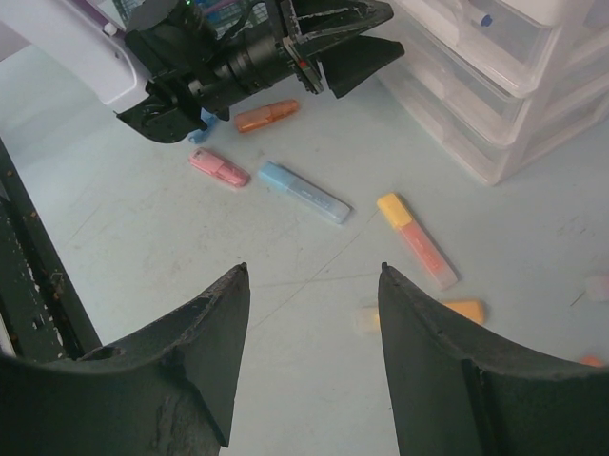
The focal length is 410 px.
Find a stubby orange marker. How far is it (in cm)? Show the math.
Location: (265, 115)
Opposite edges: (236, 125), (299, 106)
Span in the image = sqrt((299 - 236)^2 + (125 - 106)^2) = 66 px
Real span ≈ 8.4 cm
Distance from the camera = focal length * real span / span in the image = 410 * 8.4 / 66 = 52.2 cm
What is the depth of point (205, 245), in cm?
46.3
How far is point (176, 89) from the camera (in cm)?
40.4
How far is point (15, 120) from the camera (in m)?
0.619
